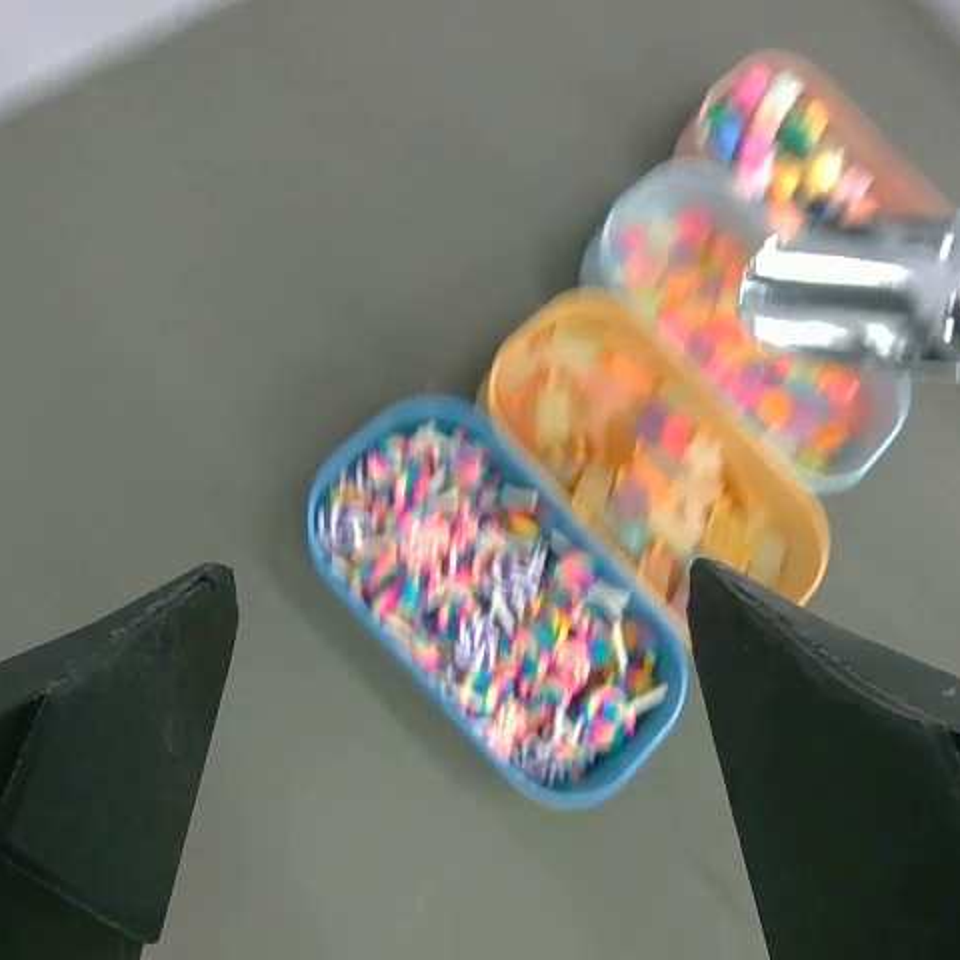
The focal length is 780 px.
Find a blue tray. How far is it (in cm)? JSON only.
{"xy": [495, 603], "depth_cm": 35.9}
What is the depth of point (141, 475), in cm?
36.2
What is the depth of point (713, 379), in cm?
42.3
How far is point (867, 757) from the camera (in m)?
0.082
